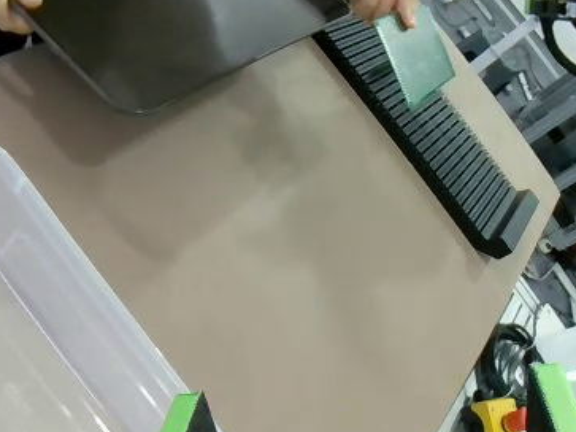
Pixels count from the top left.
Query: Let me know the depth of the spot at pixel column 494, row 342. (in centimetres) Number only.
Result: 90
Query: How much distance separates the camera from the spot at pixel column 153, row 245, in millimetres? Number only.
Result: 517
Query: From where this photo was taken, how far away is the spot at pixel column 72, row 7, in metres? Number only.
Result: 0.50
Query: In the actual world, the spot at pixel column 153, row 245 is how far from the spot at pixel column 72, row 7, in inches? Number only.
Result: 9
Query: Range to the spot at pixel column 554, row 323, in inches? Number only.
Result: 43
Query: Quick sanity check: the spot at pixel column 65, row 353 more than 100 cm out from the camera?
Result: no
